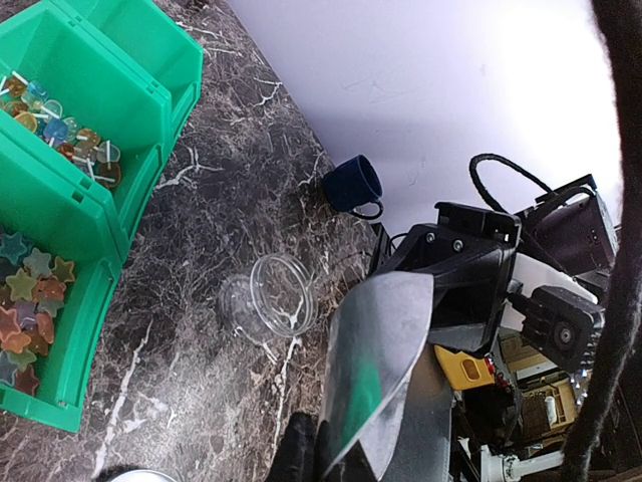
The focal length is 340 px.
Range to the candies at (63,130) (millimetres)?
219
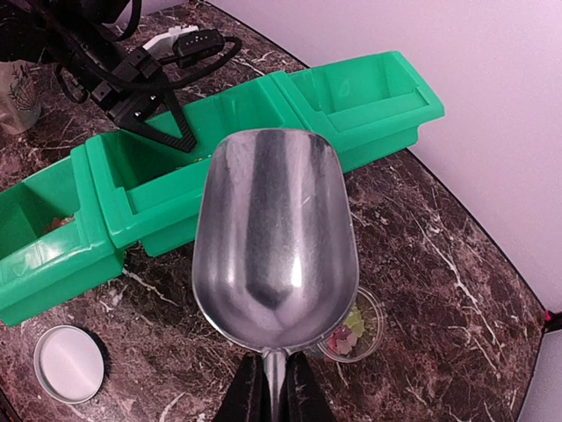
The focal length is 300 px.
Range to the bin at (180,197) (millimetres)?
146
